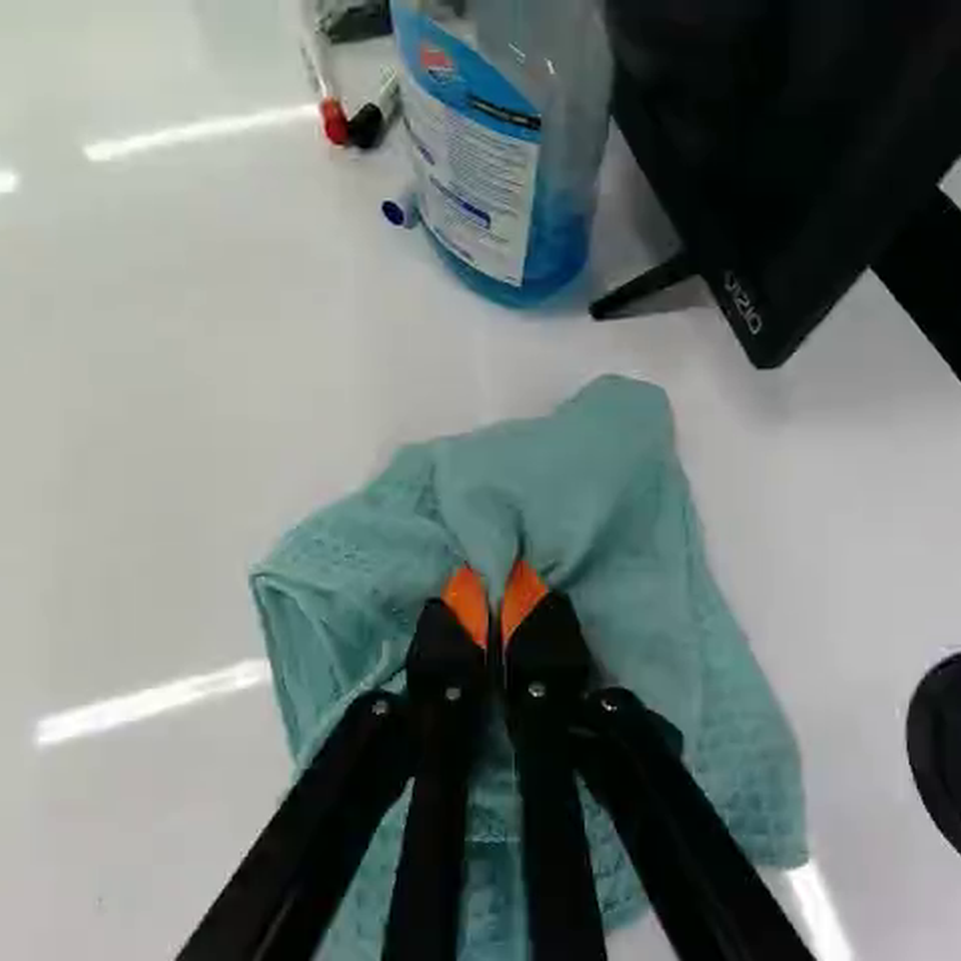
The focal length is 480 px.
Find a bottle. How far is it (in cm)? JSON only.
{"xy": [505, 79], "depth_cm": 17.4}
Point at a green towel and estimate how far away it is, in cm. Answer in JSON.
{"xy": [577, 489], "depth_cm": 18.0}
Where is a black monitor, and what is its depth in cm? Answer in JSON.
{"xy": [789, 129], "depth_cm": 16.5}
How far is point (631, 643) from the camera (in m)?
0.166
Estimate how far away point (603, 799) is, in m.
0.118
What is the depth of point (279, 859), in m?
0.089
